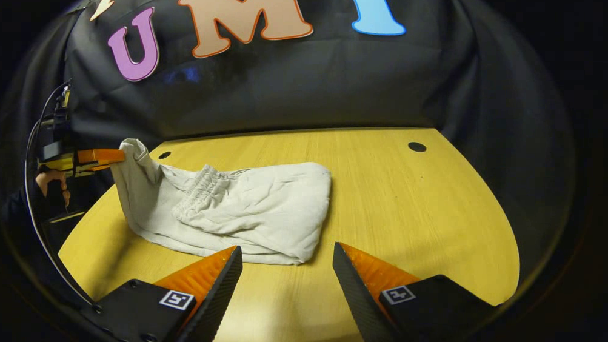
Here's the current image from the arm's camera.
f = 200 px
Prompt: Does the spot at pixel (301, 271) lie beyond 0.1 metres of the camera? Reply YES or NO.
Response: YES

